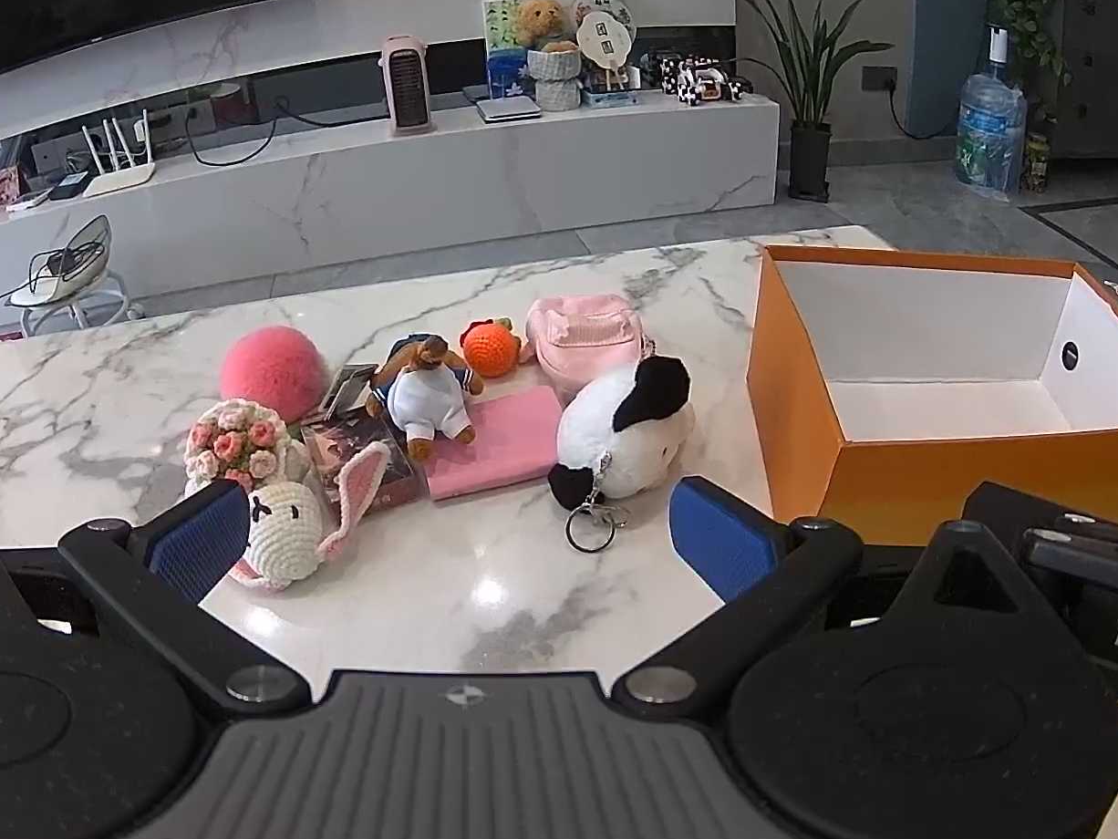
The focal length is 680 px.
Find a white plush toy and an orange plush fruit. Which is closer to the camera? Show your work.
White plush toy: pixel (619, 440), depth ~ 36.8 cm
Orange plush fruit: pixel (492, 350), depth ~ 52.9 cm
Compare the depths: 36.8 < 52.9
Answer: white plush toy
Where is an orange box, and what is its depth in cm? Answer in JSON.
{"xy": [903, 378], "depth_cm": 46.4}
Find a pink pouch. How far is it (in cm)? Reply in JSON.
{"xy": [578, 337], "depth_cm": 50.1}
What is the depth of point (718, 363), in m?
0.525
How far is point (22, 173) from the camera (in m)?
1.710
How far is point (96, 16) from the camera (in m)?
1.452
